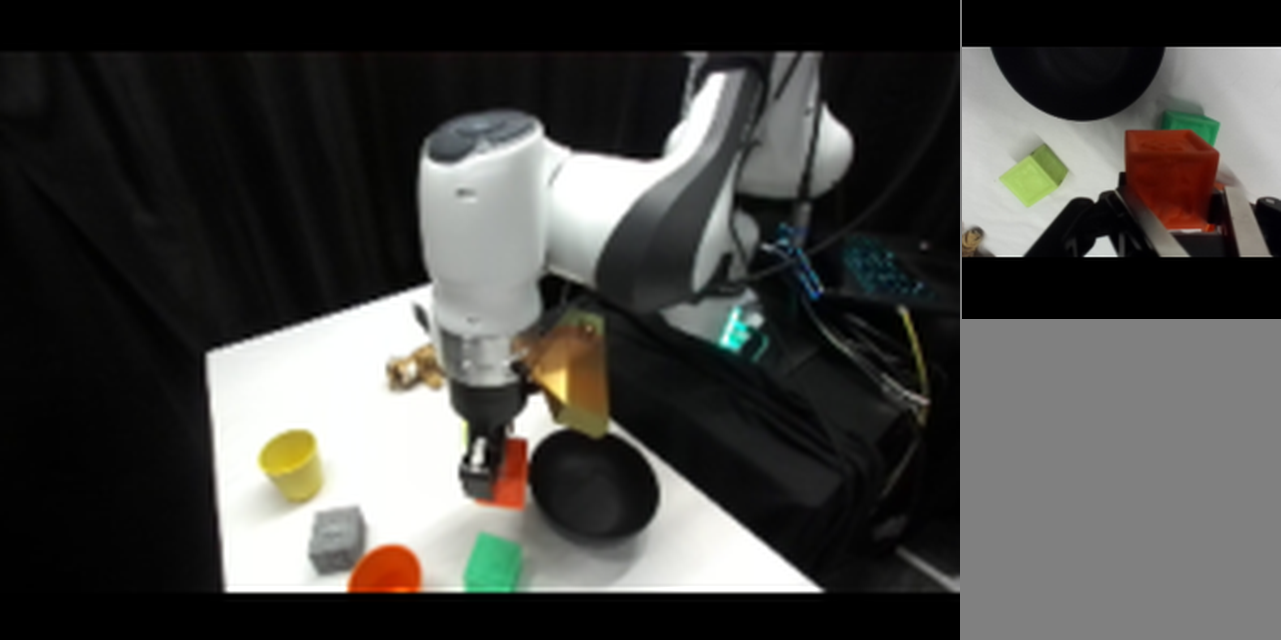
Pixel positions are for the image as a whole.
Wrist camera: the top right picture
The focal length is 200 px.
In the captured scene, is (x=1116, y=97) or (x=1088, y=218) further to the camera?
(x=1116, y=97)

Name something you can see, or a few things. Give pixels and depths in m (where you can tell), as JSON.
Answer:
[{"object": "white table", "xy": [967, 124], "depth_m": 0.288}, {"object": "green cube", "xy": [1191, 126]}, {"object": "black bowl", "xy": [1077, 80], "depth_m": 0.262}, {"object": "red cube", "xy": [1171, 174], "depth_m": 0.117}, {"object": "lime cube", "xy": [1034, 174], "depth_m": 0.256}]

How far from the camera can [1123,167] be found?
305 mm

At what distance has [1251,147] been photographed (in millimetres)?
290

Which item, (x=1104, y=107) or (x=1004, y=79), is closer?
(x=1104, y=107)

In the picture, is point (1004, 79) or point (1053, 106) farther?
point (1004, 79)

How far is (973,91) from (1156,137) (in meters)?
0.275

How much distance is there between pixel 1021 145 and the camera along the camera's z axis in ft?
0.975

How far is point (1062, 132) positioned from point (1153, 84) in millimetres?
142

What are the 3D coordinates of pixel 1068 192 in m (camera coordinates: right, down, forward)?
(-0.084, 0.053, 0.320)

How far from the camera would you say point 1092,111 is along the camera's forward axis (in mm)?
227

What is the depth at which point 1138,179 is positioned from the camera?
0.386ft

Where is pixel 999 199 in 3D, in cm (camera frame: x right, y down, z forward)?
(-19.6, 6.5, 32.7)

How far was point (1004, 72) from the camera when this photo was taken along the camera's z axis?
0.674ft

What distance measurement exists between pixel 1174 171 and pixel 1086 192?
22.5 cm

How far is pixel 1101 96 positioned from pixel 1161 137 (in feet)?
0.458

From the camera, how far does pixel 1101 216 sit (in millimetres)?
105

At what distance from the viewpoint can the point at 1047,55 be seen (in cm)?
25.3
